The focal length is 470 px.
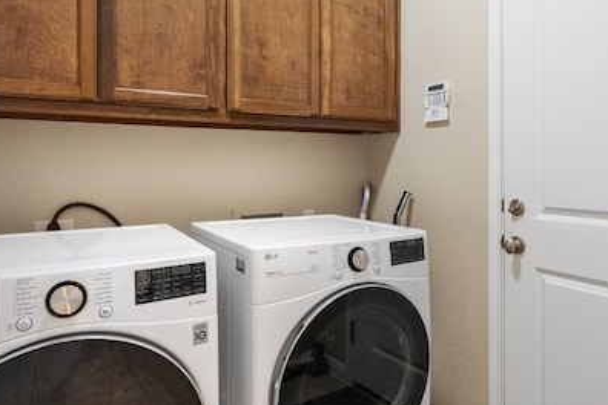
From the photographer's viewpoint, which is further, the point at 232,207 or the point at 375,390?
the point at 232,207

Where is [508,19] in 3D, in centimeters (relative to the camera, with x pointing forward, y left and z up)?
(160, -75, 67)

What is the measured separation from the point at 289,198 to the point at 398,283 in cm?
89

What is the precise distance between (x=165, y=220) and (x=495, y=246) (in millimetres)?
1332

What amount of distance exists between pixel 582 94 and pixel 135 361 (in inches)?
57.7

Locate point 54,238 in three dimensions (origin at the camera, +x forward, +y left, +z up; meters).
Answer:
(1.55, 0.76, -0.11)

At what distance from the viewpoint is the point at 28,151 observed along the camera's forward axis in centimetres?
179

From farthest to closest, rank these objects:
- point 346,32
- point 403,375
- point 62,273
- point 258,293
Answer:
point 346,32
point 403,375
point 258,293
point 62,273

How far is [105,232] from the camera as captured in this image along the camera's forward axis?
5.40 ft

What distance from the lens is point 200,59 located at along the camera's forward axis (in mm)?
1706

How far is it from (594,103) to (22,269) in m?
1.60

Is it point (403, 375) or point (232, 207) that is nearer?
point (403, 375)

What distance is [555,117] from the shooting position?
1.48m

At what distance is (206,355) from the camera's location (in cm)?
124

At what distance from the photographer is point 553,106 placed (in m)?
1.48

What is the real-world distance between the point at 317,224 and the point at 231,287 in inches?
20.8

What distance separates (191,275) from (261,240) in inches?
12.4

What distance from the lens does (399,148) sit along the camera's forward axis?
2209 millimetres

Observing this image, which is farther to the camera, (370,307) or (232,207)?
(232,207)

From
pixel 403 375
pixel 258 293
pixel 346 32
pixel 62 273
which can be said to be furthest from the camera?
pixel 346 32

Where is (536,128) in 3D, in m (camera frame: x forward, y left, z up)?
(1.54, -0.81, 0.26)

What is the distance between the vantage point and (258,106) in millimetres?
1831

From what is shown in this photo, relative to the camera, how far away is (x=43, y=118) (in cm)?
176
